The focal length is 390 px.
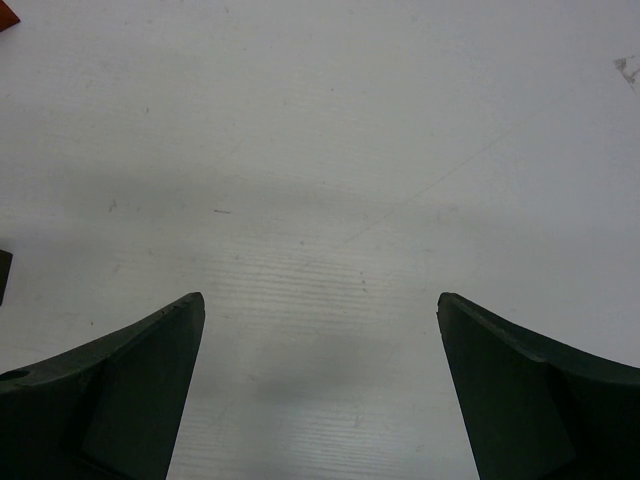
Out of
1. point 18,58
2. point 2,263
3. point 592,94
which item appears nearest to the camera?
point 2,263

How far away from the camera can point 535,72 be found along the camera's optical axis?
0.300 m

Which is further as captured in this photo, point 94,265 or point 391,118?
point 391,118

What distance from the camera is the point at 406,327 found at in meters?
0.238

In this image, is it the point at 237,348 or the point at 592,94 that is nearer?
the point at 237,348

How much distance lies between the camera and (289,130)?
255 mm

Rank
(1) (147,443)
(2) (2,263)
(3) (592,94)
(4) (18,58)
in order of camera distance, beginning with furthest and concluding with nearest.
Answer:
(3) (592,94) → (4) (18,58) → (2) (2,263) → (1) (147,443)

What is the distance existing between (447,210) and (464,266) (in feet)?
0.126

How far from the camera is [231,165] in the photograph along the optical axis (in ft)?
0.798

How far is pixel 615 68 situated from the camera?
1.030 feet

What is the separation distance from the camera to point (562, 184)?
28.0 cm

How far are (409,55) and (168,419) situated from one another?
27.6 cm

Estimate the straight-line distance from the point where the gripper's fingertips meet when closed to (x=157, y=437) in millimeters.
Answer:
71

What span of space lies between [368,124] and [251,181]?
0.089m

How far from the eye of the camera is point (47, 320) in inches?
8.04

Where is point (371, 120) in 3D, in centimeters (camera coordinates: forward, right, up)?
(26.7, 2.9, 8.5)

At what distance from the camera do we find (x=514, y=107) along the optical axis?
0.289 meters

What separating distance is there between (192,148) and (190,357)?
0.151m

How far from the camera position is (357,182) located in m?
0.254

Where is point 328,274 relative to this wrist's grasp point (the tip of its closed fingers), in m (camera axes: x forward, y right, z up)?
(0.088, 0.002, 0.001)

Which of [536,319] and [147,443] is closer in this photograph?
[147,443]

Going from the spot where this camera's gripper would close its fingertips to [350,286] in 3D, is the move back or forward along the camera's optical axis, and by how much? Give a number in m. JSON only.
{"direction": "forward", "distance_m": 0.089}

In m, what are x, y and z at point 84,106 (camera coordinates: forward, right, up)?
(0.236, -0.148, 0.085)

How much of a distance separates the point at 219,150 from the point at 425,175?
0.442 feet

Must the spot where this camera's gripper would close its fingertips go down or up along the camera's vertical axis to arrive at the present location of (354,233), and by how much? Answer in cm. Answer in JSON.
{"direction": "up", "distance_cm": 2.6}

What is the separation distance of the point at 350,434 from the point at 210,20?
0.913 feet

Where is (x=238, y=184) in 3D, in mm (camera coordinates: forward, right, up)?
(241, -55, 38)
